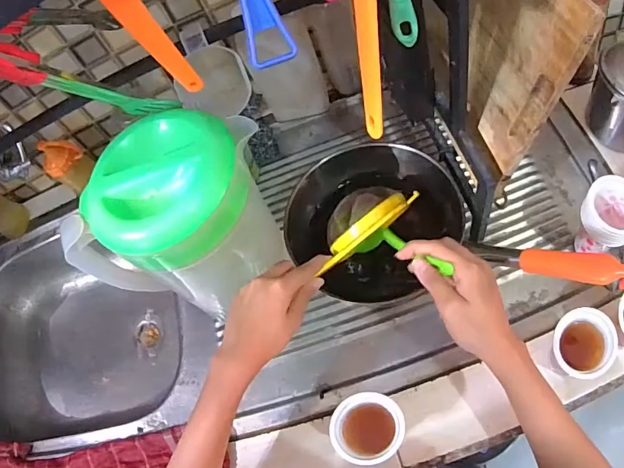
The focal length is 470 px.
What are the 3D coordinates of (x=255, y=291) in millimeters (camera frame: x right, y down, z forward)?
(-52, 53, 431)

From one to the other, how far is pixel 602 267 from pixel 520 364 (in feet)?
0.357

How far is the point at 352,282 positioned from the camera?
1.780 ft

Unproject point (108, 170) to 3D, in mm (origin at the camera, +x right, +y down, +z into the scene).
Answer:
(-190, -59, 406)

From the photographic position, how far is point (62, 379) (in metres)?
0.755

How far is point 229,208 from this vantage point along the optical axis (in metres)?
0.404

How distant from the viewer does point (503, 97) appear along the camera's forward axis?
41.9 centimetres

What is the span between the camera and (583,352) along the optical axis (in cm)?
48.0

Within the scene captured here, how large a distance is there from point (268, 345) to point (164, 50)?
0.267 metres

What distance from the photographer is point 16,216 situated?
775mm

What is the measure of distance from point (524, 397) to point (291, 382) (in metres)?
0.291

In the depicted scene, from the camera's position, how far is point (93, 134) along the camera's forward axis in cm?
70.5

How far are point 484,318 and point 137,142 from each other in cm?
34.2

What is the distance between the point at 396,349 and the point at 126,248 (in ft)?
1.074

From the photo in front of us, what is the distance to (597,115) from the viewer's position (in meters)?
0.558

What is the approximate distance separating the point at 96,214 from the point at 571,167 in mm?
588

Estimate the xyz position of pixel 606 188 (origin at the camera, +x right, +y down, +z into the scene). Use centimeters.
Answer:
(34.1, -5.1, 46.4)

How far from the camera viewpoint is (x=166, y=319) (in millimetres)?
773
